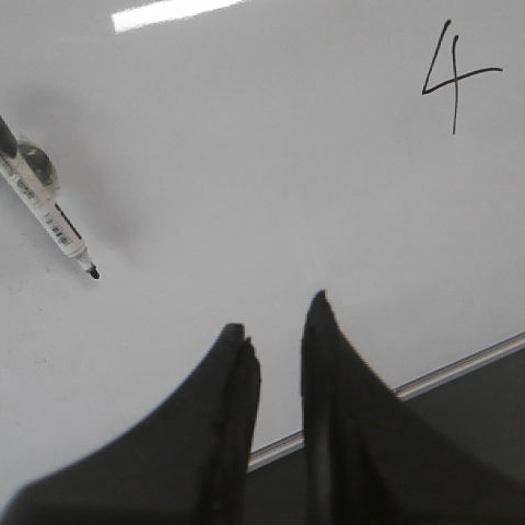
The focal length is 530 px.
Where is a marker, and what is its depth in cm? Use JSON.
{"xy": [22, 163], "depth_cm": 31.9}
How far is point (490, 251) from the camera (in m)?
0.485
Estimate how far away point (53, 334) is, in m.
0.381
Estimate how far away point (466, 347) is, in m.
0.512
